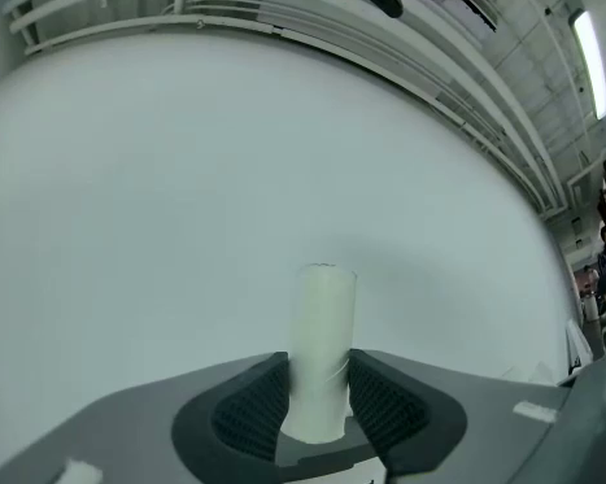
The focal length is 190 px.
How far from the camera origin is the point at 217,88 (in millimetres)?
469

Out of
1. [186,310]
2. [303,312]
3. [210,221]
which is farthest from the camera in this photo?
[210,221]

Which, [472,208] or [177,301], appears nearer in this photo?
[177,301]

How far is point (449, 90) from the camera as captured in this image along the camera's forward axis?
0.96 metres

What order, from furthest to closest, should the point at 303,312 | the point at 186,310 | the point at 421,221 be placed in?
1. the point at 421,221
2. the point at 186,310
3. the point at 303,312

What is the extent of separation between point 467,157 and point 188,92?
4.916 feet

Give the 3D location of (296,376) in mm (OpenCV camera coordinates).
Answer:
(-5, 72, 92)

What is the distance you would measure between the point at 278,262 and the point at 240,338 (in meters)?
0.11

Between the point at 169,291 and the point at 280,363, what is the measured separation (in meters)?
0.20

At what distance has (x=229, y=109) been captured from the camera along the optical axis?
43.0 centimetres

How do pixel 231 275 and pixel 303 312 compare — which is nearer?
pixel 303 312

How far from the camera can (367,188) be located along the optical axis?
17.06 inches

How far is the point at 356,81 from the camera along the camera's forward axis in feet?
2.76

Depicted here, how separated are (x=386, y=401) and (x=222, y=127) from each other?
1.643ft

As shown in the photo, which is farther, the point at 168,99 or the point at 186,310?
the point at 168,99

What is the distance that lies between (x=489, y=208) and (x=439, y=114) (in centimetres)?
85.2

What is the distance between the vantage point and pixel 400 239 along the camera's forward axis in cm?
38.7

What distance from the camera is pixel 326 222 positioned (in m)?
0.34

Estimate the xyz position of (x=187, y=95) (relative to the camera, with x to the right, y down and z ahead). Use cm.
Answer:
(-31.0, -39.0, 42.2)

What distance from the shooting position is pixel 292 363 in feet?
0.31

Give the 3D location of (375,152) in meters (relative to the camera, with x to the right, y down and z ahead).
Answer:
(0.210, -0.268, 0.532)

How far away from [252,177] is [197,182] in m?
0.09

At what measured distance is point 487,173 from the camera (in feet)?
3.53
